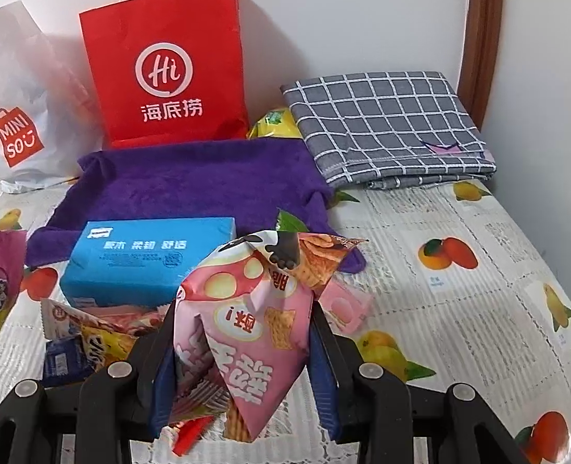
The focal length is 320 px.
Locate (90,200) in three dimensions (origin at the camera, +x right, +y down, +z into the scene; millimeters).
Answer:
(-276, -45, 395)

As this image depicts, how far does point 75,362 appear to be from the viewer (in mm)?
207

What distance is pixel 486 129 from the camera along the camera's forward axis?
1.842 ft

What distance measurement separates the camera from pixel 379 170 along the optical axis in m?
0.410

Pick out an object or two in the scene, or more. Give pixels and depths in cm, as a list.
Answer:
- folded grey checked cloth (390, 124): 49.2 cm
- blue tissue pack (146, 258): 24.7 cm
- pale pink cracker packet (250, 342): 8.8 cm
- purple towel (197, 181): 43.7 cm

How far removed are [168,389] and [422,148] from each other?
0.494m

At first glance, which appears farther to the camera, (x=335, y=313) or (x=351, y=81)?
(x=351, y=81)

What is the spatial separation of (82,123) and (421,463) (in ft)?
1.969

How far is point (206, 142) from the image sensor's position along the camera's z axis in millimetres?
461

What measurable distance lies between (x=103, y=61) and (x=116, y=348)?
0.395 m

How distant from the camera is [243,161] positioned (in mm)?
469

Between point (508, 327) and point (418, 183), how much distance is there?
24.7cm

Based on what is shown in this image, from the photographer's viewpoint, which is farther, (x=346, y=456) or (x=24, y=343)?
(x=24, y=343)

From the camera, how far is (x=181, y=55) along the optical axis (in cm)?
37.8

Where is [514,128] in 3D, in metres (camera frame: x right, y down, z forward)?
(0.453, -0.194, 0.484)

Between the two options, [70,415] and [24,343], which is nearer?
[70,415]

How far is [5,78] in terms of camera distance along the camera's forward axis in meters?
0.288

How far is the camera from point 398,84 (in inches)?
20.37
